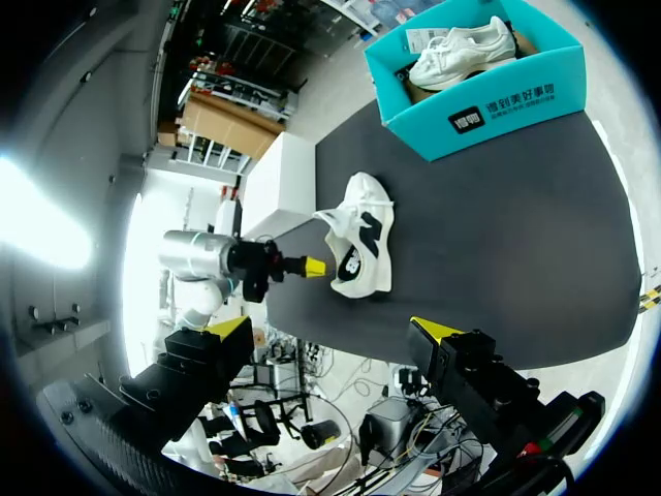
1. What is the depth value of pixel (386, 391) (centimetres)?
116.8
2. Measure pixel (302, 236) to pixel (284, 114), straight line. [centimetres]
324.7
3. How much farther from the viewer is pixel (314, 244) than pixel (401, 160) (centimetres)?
23.0
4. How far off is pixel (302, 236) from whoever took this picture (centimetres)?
76.3
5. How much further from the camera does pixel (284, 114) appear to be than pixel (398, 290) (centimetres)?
268.6
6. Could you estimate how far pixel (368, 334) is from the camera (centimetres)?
47.9
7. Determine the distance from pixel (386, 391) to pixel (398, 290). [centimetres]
115.9
